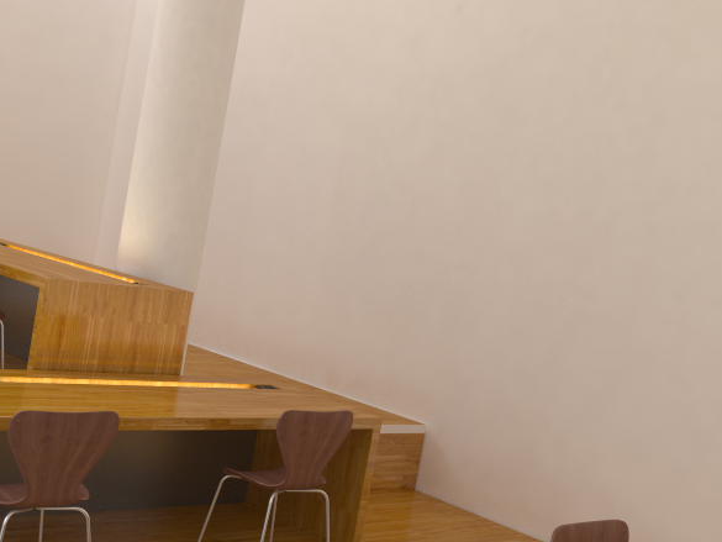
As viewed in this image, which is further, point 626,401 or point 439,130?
point 439,130

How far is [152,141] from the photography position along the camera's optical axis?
5.31m

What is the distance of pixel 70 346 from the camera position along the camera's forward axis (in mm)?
4493

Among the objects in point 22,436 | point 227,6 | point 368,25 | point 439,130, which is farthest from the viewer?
point 368,25

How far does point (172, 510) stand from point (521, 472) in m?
1.88

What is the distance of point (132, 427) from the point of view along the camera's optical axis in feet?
12.6

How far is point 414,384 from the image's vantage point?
6296 mm

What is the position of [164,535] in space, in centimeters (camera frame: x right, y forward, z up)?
(-82, 452, -110)

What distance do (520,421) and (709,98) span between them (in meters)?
1.85

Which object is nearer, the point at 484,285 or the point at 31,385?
the point at 31,385

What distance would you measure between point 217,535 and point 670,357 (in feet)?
7.39

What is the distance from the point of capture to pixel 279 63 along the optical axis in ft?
24.1

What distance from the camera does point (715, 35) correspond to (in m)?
5.25

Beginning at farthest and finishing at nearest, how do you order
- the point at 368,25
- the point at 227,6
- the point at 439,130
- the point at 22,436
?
the point at 368,25 → the point at 439,130 → the point at 227,6 → the point at 22,436

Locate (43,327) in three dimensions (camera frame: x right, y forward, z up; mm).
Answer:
(-1298, 4388, -233)

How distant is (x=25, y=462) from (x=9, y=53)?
542 cm

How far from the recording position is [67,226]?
8501mm

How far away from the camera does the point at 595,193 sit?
18.4 feet

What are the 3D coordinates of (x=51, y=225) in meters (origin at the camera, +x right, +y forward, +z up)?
(-2.42, 8.39, 0.36)

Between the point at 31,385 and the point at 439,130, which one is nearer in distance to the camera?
the point at 31,385

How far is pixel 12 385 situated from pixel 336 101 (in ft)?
11.6

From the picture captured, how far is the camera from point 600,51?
5.66 metres

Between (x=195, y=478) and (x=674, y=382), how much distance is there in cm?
226
